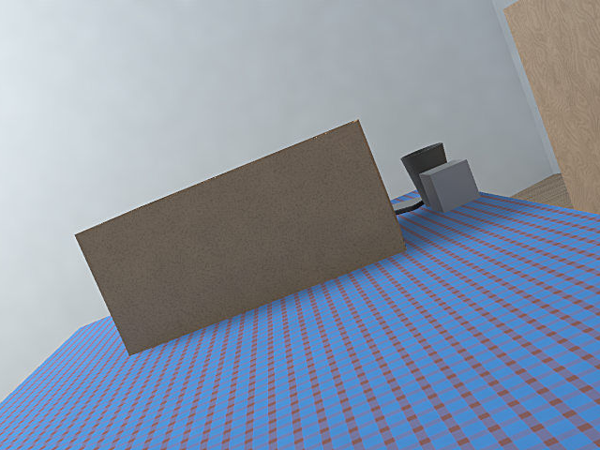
So how far away from us is the cube seen at (450, 186) in this picture (inches)? Answer: I'd estimate 40.8 inches.
What is the distance between the spot at pixel (490, 411) and the cube seen at (450, 186), measured point to point (inches)? Answer: roughly 26.4 inches
Report the point-to-point distance between the spot at pixel (555, 9) and the spot at pixel (436, 201). [inches] Answer: Roughly 15.8 inches.
The spot at pixel (130, 309) to the spot at pixel (106, 337), how far (inches)? Answer: roughly 9.9 inches
Please report the distance between the lens and the spot at pixel (555, 9). [inches] Answer: It's 46.1 inches away.
